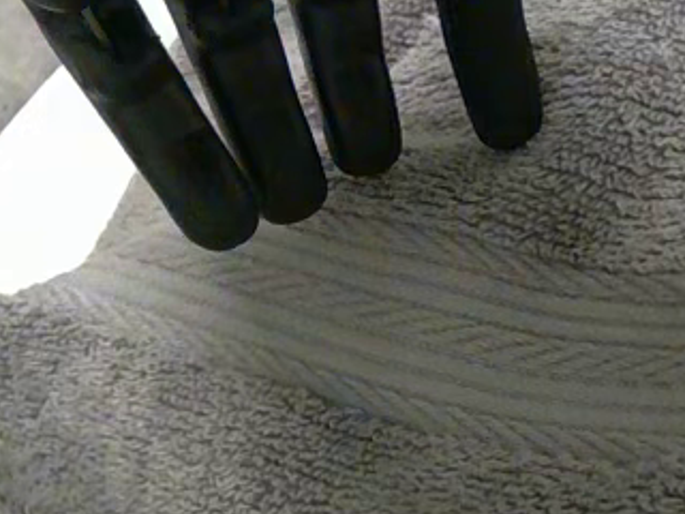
Prompt: I'd like the distance from the camera to pixel [28, 140]. Answer in a sentence.
Response: Pixel [28, 140] sits about 50.9 centimetres away.

Prompt: Depth to pixel [397, 185], please. Tell me briefly.
Response: Close to 15.7 centimetres.

Prompt: Where along the depth axis is pixel [405, 161], counting from the camera? Answer in a sentence.
Response: It's roughly 15.9 centimetres from the lens.

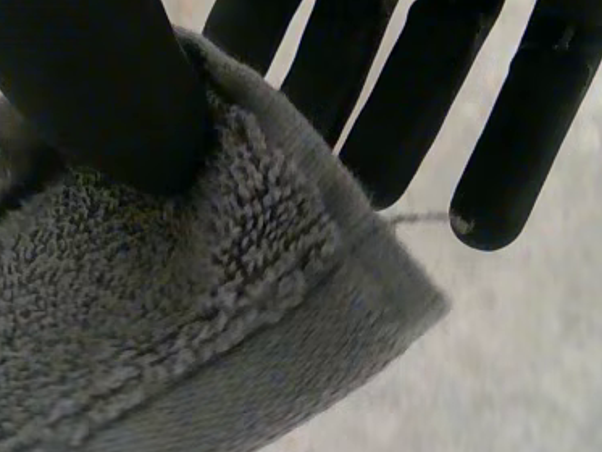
Prompt: I'd like the distance from the camera to pixel [394, 433]. Answer in a sentence.
Response: Pixel [394, 433] sits about 67.9 centimetres away.

Prompt: Depth to pixel [394, 181], please. Tell me briefly.
Response: Close to 13.3 centimetres.

Prompt: Where along the depth axis is pixel [486, 302], counting from the camera? Answer in a sentence.
Response: It's roughly 64.9 centimetres from the lens.

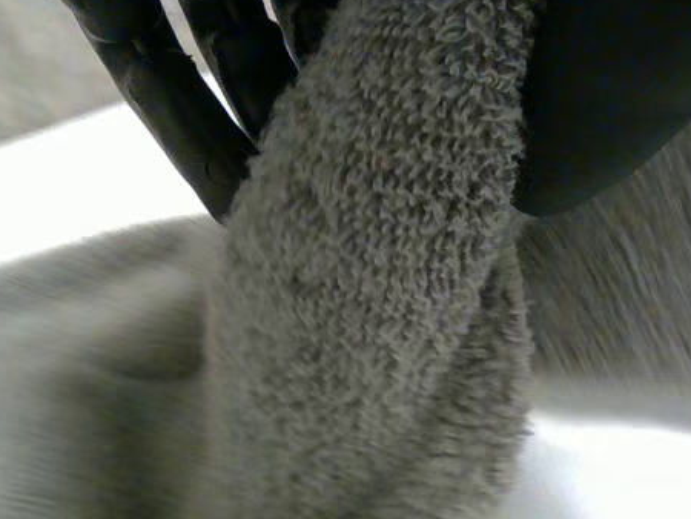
Prompt: I'd like the distance from the camera to pixel [65, 160]. Answer in a sentence.
Response: Pixel [65, 160] sits about 48.2 centimetres away.

Prompt: Depth to pixel [28, 62], please. Tell me briefly.
Response: Close to 52.4 centimetres.

Prompt: Where along the depth axis is pixel [14, 111], counting from the camera? Answer in a sentence.
Response: It's roughly 53.2 centimetres from the lens.

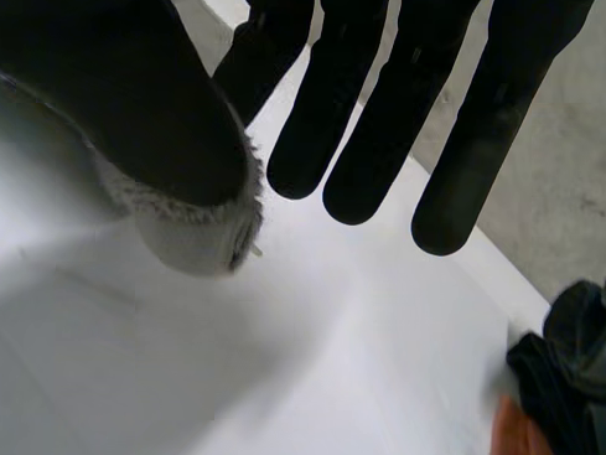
Prompt: I'd like the distance from the camera to pixel [506, 210]. Answer in a sentence.
Response: Pixel [506, 210] sits about 57.8 centimetres away.

Prompt: Depth to pixel [586, 334], please. Tell me briefly.
Response: Close to 28.3 centimetres.

Prompt: Where along the depth axis is pixel [555, 229], counting from the camera? Answer in a sentence.
Response: It's roughly 56.0 centimetres from the lens.

